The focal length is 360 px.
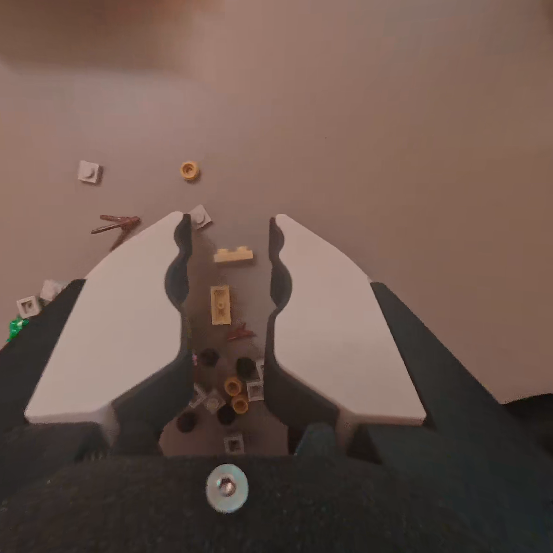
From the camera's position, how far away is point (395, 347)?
0.081 meters

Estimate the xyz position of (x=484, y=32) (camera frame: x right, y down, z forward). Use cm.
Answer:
(8.3, -10.0, 14.7)

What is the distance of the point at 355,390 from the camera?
72 mm

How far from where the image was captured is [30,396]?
6.1cm

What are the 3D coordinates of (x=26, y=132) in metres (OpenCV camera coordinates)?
(-0.107, -0.062, 0.133)

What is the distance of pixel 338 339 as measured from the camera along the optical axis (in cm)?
8.1

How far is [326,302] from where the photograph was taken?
90mm

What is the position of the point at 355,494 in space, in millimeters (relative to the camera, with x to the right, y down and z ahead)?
(10, 29, 54)

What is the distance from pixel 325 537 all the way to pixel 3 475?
0.154ft

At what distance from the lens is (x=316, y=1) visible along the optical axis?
0.453 ft

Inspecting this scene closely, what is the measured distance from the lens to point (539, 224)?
160 millimetres

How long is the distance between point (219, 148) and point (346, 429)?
117mm

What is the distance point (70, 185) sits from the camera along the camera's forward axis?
139mm

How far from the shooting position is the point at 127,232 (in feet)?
0.471

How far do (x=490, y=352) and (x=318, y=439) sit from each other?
132 millimetres
